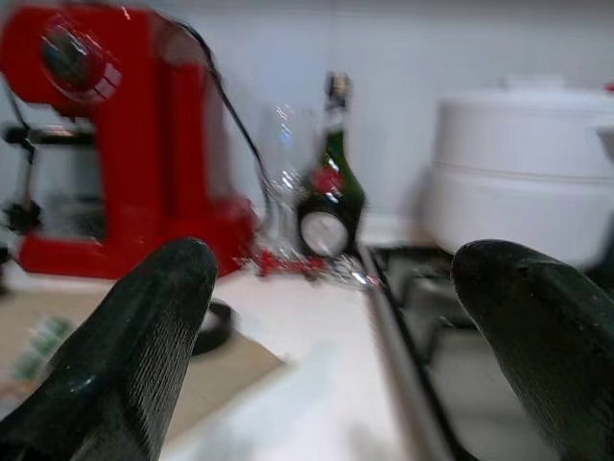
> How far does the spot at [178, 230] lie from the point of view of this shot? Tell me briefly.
Looks like 0.419 m.
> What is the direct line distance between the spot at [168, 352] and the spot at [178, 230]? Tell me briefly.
Around 0.367 m, point to point.
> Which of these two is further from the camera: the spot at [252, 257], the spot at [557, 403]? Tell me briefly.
The spot at [252, 257] sits farther back.
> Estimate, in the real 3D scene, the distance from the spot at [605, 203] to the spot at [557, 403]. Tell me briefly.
Close to 0.365 m.
